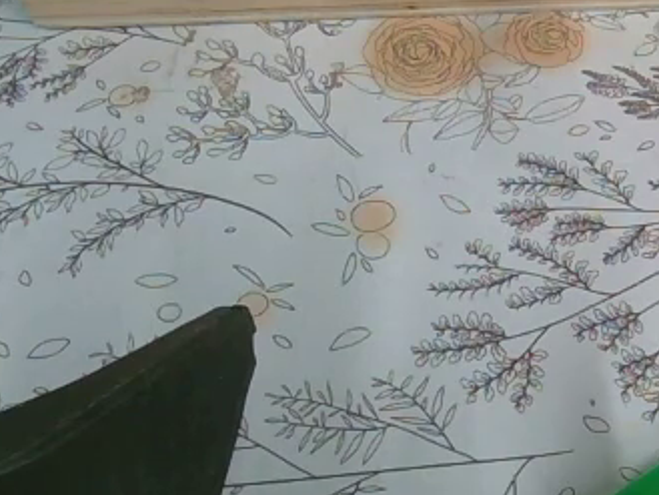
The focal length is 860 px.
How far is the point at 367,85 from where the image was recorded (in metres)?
0.28

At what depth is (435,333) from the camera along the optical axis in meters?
0.23

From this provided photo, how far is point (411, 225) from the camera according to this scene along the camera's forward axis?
0.25m

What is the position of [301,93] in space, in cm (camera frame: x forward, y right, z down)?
(28.3, -0.8, -5.0)

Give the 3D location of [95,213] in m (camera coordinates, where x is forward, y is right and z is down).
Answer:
(0.270, -0.066, -0.010)

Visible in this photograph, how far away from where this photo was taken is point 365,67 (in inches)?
11.19

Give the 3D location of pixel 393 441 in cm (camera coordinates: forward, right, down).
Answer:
(22.1, 1.7, 4.9)

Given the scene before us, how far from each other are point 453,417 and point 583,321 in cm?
4.4

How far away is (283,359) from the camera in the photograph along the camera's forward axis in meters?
0.24

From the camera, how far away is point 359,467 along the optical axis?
0.717ft

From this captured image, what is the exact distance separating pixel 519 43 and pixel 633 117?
48 mm

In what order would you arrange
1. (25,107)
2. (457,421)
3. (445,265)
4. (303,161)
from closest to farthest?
(457,421) < (445,265) < (303,161) < (25,107)

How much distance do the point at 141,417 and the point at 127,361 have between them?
1.2 centimetres

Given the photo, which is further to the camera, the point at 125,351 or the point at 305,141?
the point at 305,141

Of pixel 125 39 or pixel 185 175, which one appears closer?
pixel 185 175

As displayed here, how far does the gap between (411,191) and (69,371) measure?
104 millimetres

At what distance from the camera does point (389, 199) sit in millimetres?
257

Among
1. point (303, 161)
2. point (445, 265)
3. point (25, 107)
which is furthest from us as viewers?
point (25, 107)

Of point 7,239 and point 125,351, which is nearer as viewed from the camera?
point 125,351

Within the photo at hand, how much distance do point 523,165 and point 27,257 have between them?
0.475ft

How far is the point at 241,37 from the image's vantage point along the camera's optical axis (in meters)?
0.30

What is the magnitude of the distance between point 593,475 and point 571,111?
4.54 inches

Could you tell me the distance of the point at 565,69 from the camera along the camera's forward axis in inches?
10.73
